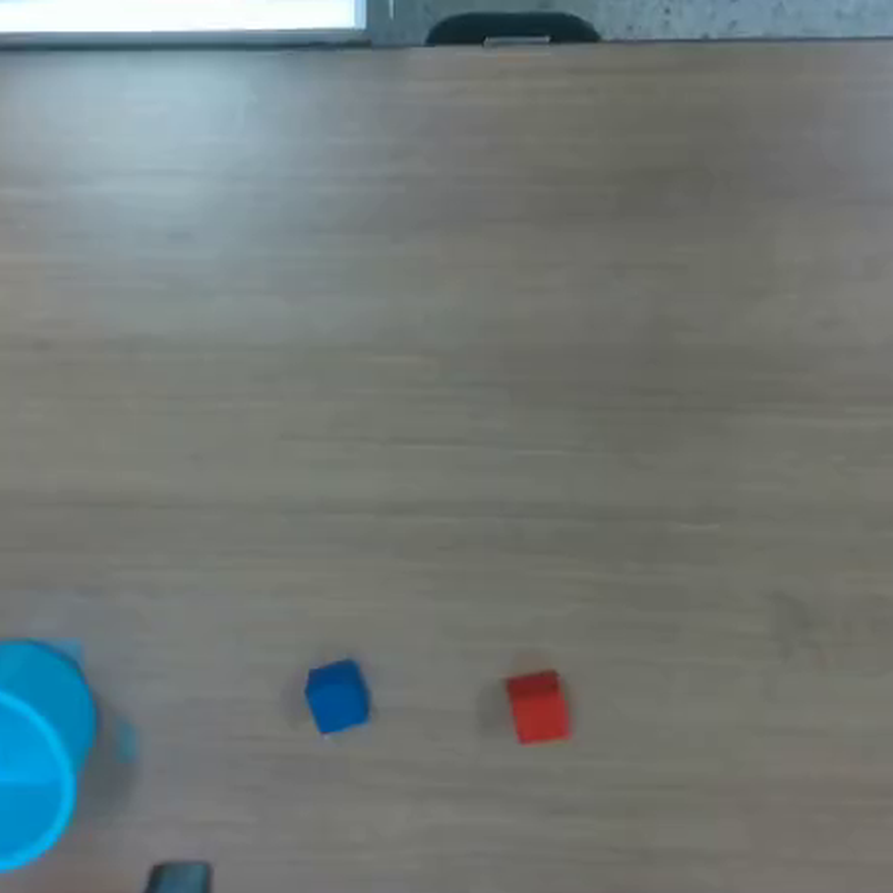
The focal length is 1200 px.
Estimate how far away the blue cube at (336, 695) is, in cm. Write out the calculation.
Actual span ≈ 3.1 cm
Edge pixels: (327, 666), (347, 726)
Apparent span = √((347 − 327)² + (726 − 666)²) = 63 px
Distance = focal length × actual span / apparent span = 1200 × 3.1 / 63 = 59.0 cm
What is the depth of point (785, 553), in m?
0.586
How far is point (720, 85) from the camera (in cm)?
53.3
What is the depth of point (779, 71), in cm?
52.9
